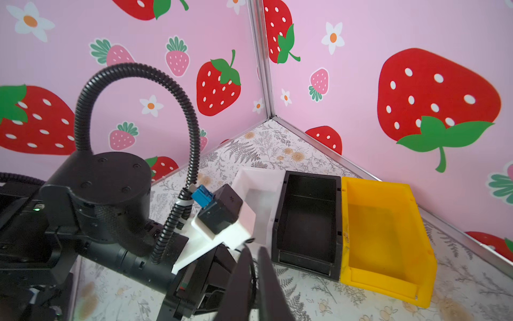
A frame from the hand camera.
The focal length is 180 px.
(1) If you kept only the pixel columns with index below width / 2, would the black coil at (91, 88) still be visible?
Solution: yes
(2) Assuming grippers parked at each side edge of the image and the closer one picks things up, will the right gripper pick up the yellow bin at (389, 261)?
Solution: yes
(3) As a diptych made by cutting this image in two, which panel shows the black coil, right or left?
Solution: left
